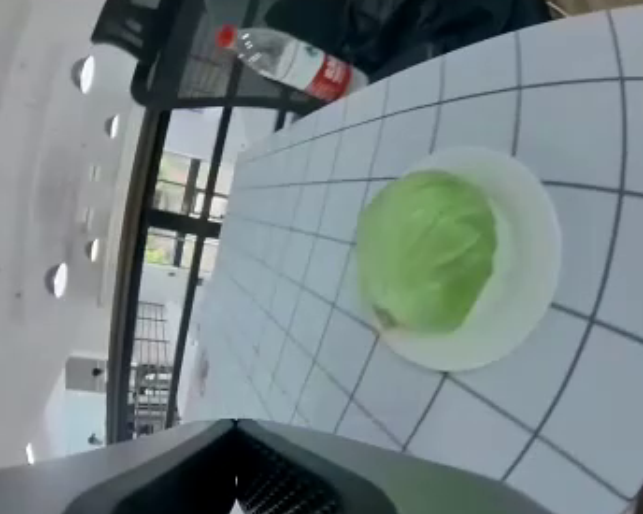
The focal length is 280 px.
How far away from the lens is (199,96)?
55.9 centimetres

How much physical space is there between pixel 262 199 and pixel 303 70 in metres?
0.23

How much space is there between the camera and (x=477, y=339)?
177mm

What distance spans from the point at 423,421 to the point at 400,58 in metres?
0.42

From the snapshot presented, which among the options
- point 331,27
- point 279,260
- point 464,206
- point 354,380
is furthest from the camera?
point 331,27

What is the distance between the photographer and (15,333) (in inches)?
113.78

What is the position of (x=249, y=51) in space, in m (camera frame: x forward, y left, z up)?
(0.334, 0.082, 0.283)

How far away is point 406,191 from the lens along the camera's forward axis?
178 mm

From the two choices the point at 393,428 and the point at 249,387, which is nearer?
the point at 393,428

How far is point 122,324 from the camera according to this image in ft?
2.25

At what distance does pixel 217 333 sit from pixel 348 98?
53.0cm

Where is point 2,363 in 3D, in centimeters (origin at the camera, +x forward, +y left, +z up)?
(244.8, 492.9, -169.7)

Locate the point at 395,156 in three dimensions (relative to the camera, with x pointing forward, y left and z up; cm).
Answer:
(26.4, -7.1, 9.3)

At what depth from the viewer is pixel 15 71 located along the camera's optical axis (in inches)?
78.11

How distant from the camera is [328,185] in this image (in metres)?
0.35

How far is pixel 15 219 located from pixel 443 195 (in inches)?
210.83

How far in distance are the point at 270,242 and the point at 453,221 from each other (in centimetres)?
33.0

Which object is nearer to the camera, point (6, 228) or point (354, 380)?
point (354, 380)

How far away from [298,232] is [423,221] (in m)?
0.23

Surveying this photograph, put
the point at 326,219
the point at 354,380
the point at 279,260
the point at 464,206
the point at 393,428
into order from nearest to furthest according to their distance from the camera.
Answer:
the point at 464,206
the point at 393,428
the point at 354,380
the point at 326,219
the point at 279,260

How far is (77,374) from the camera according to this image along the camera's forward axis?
3.64 metres

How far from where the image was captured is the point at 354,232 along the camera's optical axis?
295 millimetres

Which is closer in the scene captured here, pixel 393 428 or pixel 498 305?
pixel 498 305
